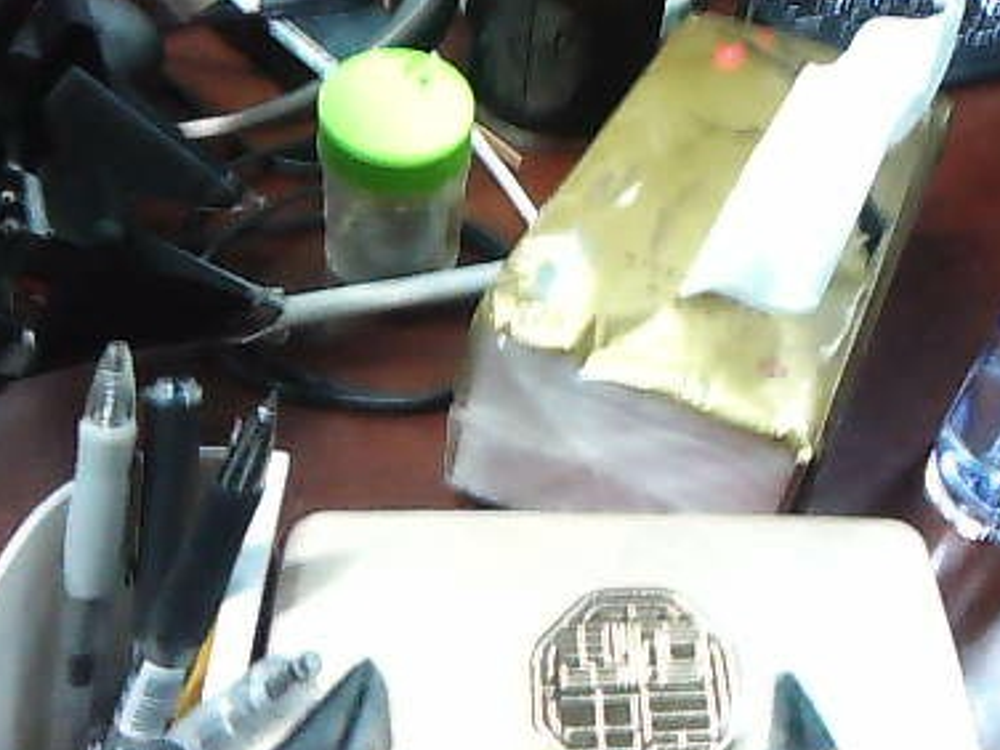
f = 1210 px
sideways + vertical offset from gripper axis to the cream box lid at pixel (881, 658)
Right 5.1 cm, down 14.5 cm.
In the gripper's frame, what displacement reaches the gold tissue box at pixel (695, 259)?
Right 0.8 cm, down 10.9 cm, forward 23.0 cm.
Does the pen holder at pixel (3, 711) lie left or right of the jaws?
Left.
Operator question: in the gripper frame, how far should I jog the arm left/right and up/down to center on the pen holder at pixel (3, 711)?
Left 12.7 cm, down 12.6 cm.
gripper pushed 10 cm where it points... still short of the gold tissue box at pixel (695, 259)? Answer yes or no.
Yes.
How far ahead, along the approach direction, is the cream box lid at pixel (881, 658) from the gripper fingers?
12.2 cm.
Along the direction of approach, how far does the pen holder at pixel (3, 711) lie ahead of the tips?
8.9 cm.
